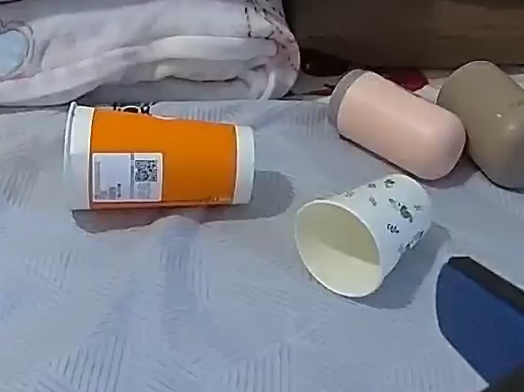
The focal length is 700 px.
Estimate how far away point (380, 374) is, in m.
0.382
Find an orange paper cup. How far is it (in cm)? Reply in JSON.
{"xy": [157, 154], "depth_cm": 48.1}
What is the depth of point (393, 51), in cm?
71.6
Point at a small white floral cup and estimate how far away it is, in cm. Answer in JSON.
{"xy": [366, 232], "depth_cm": 41.6}
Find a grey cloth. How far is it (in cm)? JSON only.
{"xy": [196, 328], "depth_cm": 41.1}
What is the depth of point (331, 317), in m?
0.425
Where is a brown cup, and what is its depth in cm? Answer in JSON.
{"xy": [502, 125], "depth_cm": 51.9}
